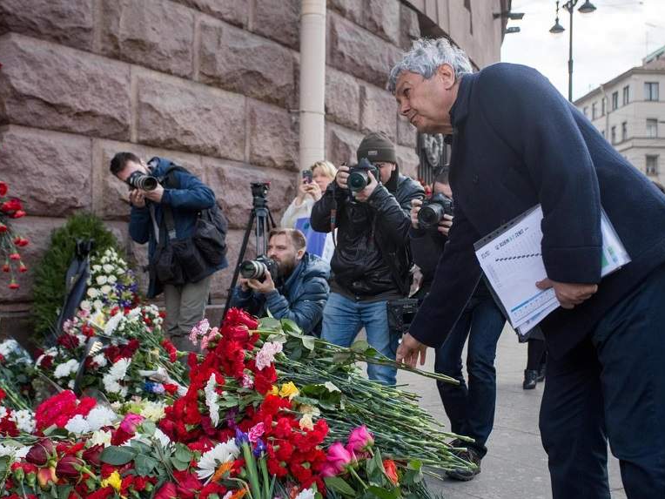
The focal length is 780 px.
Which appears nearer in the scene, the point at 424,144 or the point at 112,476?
the point at 112,476

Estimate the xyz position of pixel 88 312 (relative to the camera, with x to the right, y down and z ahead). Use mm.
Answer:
(-1449, 372, 4652)

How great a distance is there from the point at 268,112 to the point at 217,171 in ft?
2.72

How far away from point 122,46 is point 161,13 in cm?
46

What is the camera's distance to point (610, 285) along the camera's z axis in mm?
2098

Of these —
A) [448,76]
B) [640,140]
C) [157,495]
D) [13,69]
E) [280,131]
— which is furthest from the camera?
[640,140]

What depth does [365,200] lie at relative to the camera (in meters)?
4.10

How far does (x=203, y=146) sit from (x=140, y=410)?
3304mm

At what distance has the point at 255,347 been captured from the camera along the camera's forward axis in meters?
2.37

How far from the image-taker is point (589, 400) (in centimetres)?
230

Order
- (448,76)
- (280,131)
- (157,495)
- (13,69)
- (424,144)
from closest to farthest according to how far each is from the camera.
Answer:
(157,495)
(448,76)
(13,69)
(280,131)
(424,144)

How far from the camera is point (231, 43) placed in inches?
248

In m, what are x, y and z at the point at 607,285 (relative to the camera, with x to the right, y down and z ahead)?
(0.74, 0.10, 2.10)

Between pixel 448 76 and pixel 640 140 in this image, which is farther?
pixel 640 140

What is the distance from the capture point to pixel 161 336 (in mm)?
4277

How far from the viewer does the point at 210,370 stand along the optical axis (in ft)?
7.62

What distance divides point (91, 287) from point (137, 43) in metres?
1.84

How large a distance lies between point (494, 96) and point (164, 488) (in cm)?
141

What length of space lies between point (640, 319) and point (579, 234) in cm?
29

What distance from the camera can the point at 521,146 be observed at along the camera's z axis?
218 cm

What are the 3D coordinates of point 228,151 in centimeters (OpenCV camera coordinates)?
(-84, -79, 631)

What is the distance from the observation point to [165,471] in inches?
84.7

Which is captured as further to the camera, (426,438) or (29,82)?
(29,82)
